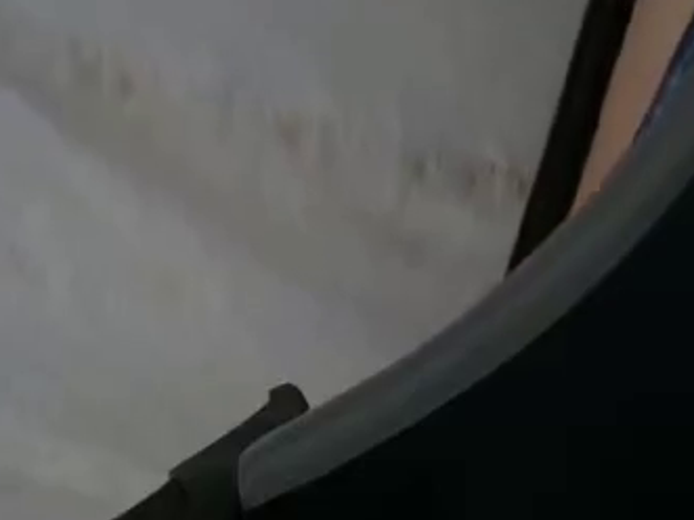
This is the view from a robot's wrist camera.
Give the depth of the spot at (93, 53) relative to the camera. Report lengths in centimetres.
37.3 centimetres
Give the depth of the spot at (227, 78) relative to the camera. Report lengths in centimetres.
40.8 centimetres
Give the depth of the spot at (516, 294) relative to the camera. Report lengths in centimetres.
7.0 centimetres
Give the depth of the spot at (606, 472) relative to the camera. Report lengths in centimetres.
7.2 centimetres
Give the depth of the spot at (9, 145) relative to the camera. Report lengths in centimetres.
35.9 centimetres
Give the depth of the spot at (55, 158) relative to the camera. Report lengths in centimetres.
37.0 centimetres
